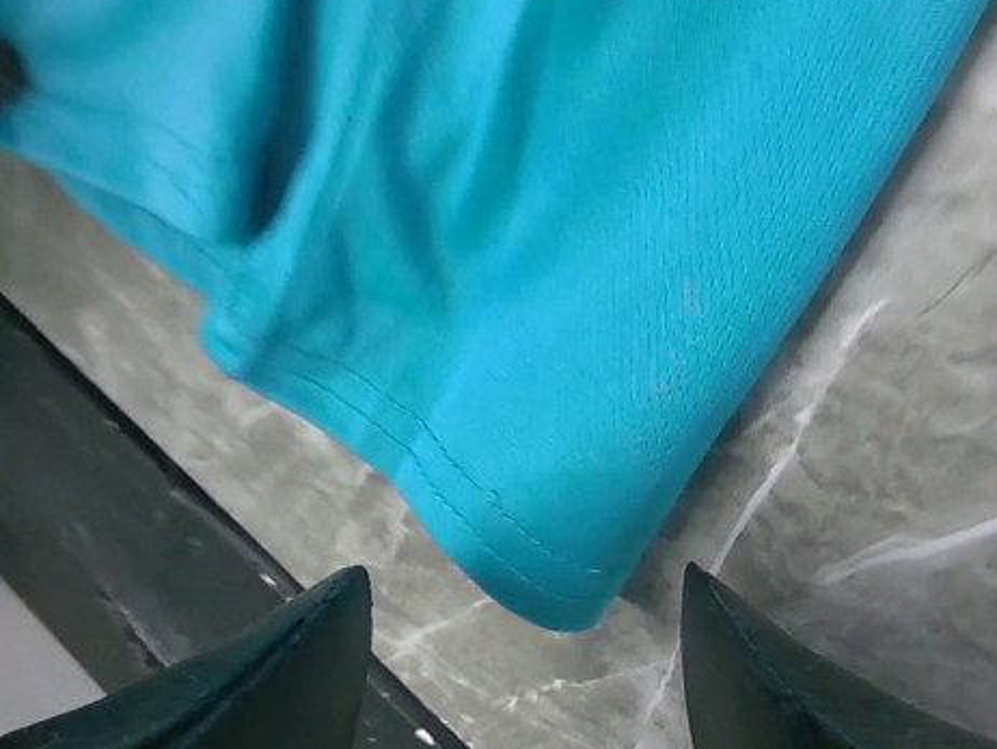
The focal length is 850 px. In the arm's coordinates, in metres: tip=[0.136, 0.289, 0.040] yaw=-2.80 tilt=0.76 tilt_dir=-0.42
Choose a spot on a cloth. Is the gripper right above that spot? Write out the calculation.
Cloth: at (508, 223)
Spot straight below the gripper: (544, 574)
Error right in the picture ≈ -0.016 m
Error up in the picture ≈ 0.060 m
Picture right, in the arm's axes = (cos(yaw), sin(yaw)) = (cos(-2.80), sin(-2.80)) = (-0.942, -0.335)
Picture up, in the arm's axes = (-sin(yaw), cos(yaw)) = (0.335, -0.942)
Move = error right · picture right + error up · picture up = -0.016 · (-0.942, -0.335) + 0.060 · (0.335, -0.942) = (0.035, -0.051) m
Goal = tip + move = (0.136, 0.289) + (0.035, -0.051) = (0.171, 0.238) m
Distance to move = √(0.035² + (-0.051)²) = 0.062 m
Lined up (within 0.02 m)? 0.062 ≥ 0.02, so no
